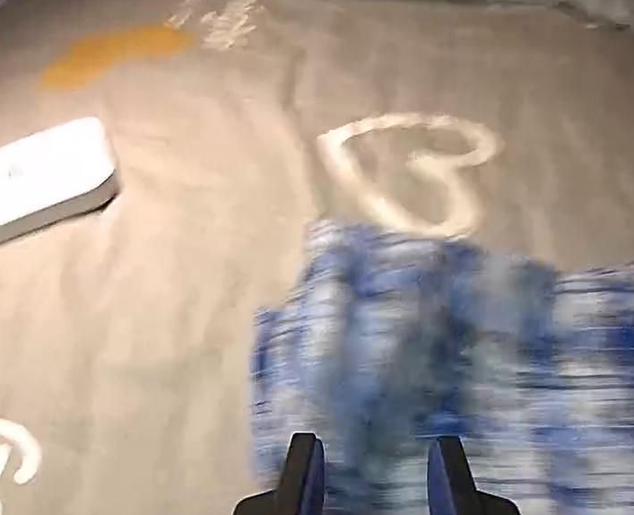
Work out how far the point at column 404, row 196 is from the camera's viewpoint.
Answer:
The depth is 31.2 centimeters.
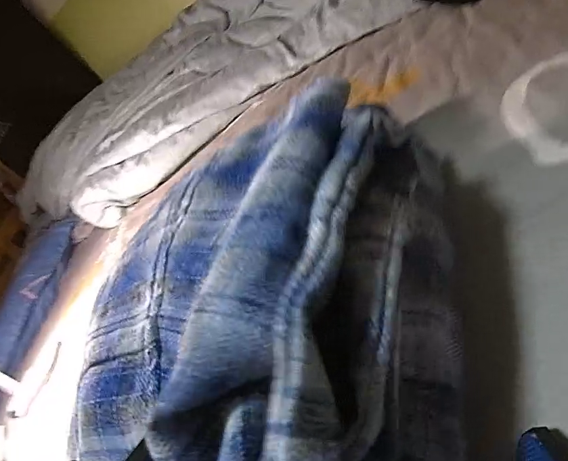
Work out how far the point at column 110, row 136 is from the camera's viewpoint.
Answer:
The depth is 81.8 centimeters.
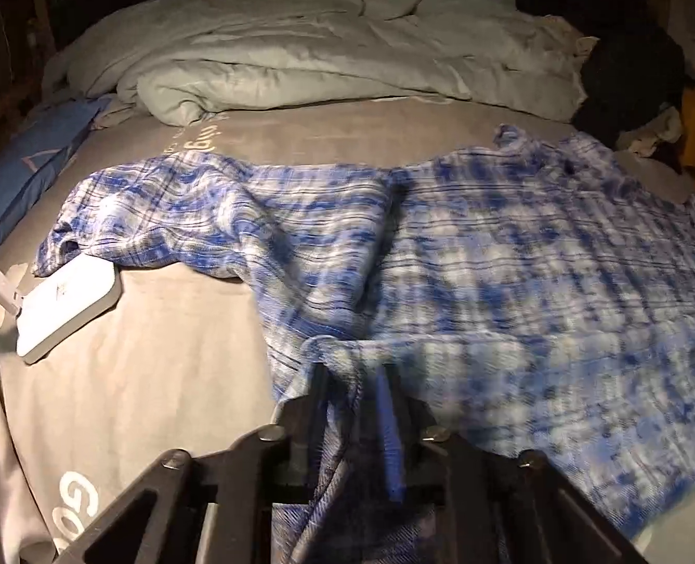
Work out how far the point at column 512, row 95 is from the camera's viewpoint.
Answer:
The depth is 46.3 centimeters.
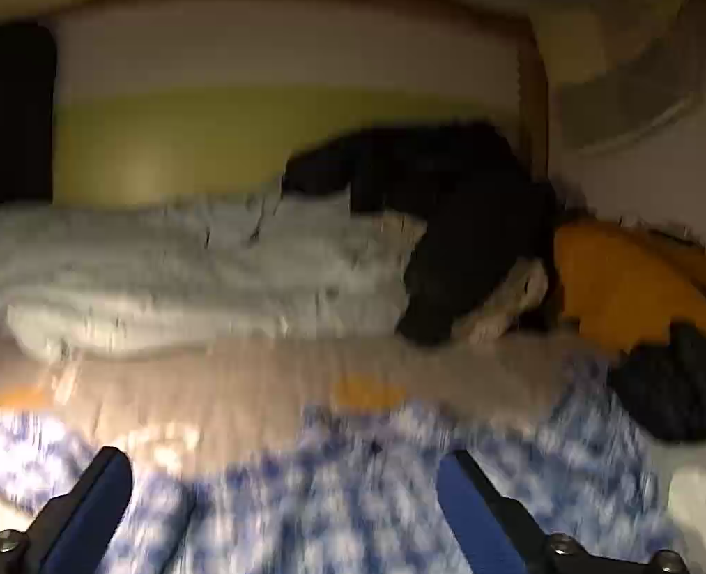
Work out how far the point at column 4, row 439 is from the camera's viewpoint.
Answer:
The depth is 38.3 centimeters.
